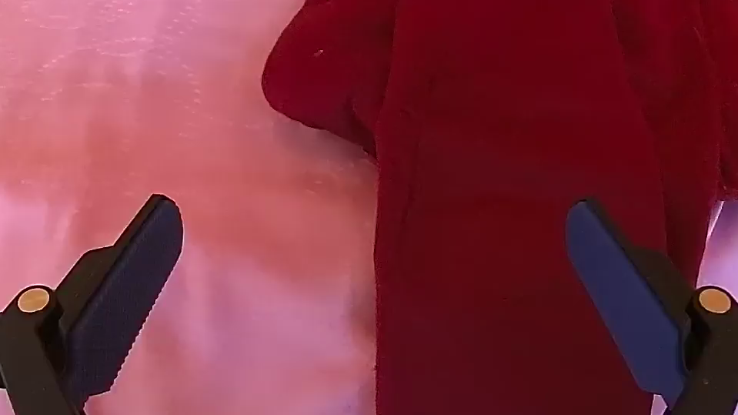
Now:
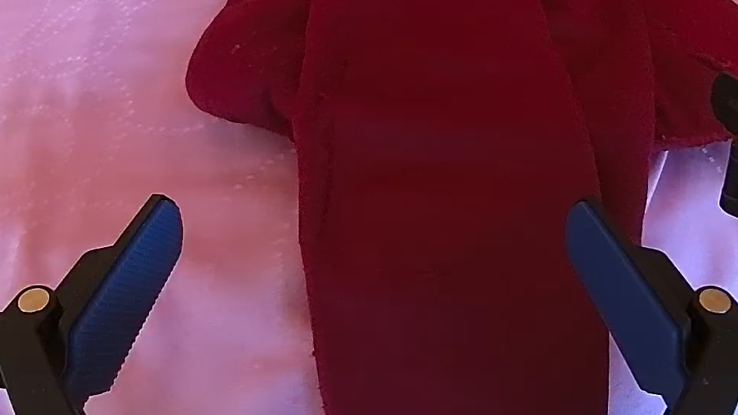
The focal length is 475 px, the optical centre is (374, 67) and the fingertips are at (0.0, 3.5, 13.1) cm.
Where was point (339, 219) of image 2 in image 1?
[419, 236]
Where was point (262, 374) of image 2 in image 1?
[318, 381]
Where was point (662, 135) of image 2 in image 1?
[723, 186]
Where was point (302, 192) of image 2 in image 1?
[380, 203]
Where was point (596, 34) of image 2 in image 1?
[669, 78]
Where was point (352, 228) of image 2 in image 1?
[432, 247]
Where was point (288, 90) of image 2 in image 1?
[373, 100]
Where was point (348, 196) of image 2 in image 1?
[430, 215]
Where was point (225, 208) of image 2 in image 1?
[295, 210]
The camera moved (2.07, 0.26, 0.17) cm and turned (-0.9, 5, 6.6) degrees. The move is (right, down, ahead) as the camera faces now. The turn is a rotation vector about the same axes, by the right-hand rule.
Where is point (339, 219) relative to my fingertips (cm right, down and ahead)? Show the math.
In image 1: (419, 236)
Lens distortion: small
Without the rotation = (419, 236) rotated by (0.9, -5, -6.6) degrees = (396, 223)
Parallax in x = 396 − 339 = 57 px
Pixels from centre = 396 − 374 = 22 px
Depth = (focal length × move right − pixels from centre × move ahead) / parallax = (475 × 2.07 − 22 × 0.17) / 57 = (983.25 − 3.74) / 57 = 979.51 / 57 = 17.2 cm
Right of the camera ≈ -1.3 cm
Down from the camera ≈ 5.7 cm
Offset = (right, down, depth) − fingertips = (-1.3, 5.7, 17.2) − (0.0, 3.5, 13.1) = (-1.3, 2.2, 4.1) cm
If I closed now, would that point be between the fingertips? no
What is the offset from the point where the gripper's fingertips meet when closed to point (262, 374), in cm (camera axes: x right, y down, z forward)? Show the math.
In image 1: (318, 381)
Lens distortion: too large to triangulate
Depth ≈ 14.4 cm
Right of the camera ≈ -4.1 cm
Down from the camera ≈ 11.3 cm
Offset = (right, down, depth) − fingertips = (-4.1, 11.3, 14.4) − (0.0, 3.5, 13.1) = (-4.1, 7.8, 1.3) cm
If I closed now, would that point be between the fingertips? no
